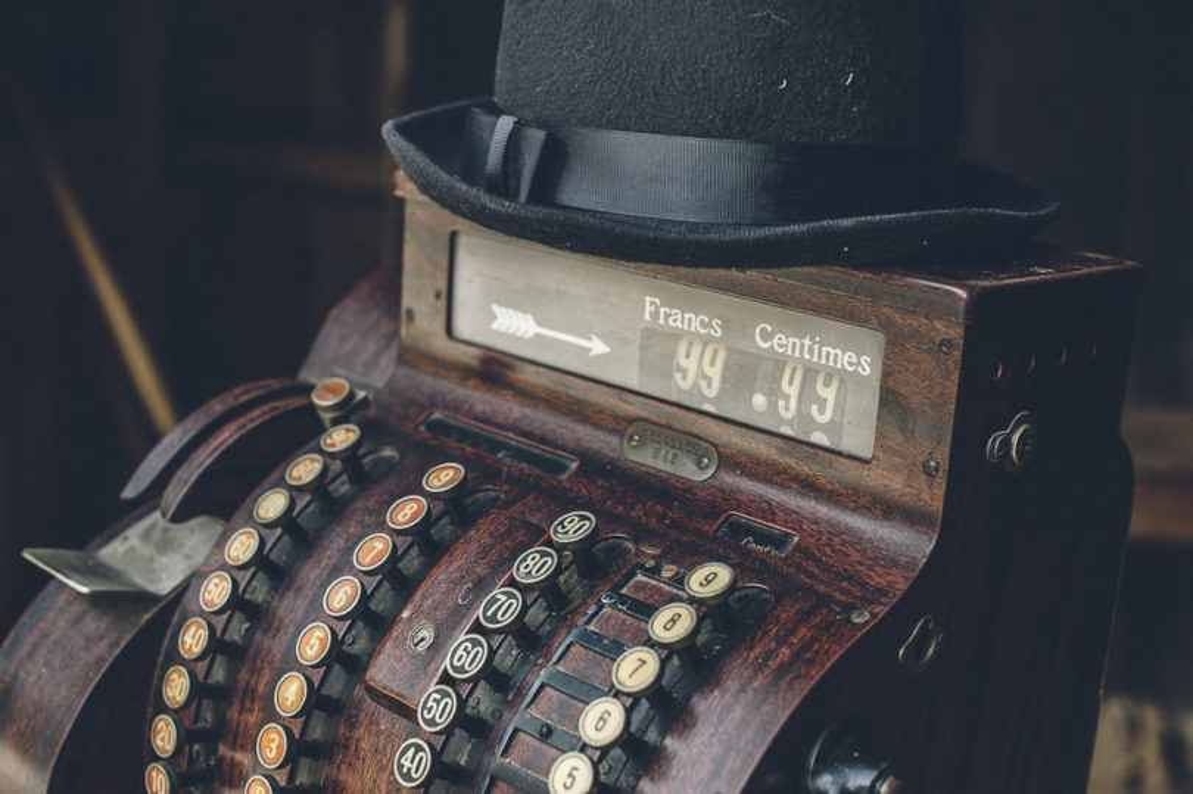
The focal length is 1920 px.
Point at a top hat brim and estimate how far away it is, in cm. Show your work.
Location: (719, 242)
Endpoints: (401, 165), (1037, 230)
Apparent span = √((1037 − 401)² + (230 − 165)²) = 639 px
Physical span ≈ 26.9 cm
Depth = focal length × physical span / apparent span = 1920 × 26.9 / 639 = 80.8 cm
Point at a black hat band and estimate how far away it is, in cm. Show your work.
Location: (701, 174)
Endpoints: (467, 161), (953, 187)
Apparent span = √((953 − 467)² + (187 − 161)²) = 487 px
Physical span ≈ 21.0 cm
Depth = focal length × physical span / apparent span = 1920 × 21.0 / 487 = 82.8 cm
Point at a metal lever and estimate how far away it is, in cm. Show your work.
Location: (134, 557)
Endpoints: (21, 556), (223, 529)
Apparent span = √((223 − 21)² + (556 − 529)²) = 204 px
Physical span ≈ 10.4 cm
Depth = focal length × physical span / apparent span = 1920 × 10.4 / 204 = 97.9 cm
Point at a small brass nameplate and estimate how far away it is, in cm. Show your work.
Location: (669, 451)
Endpoints: (622, 435), (716, 466)
Apparent span = √((716 − 622)² + (466 − 435)²) = 99 px
Physical span ≈ 4.5 cm
Depth = focal length × physical span / apparent span = 1920 × 4.5 / 99 = 87.3 cm
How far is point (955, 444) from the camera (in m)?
0.78
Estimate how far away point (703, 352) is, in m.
0.85
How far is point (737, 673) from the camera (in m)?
0.77
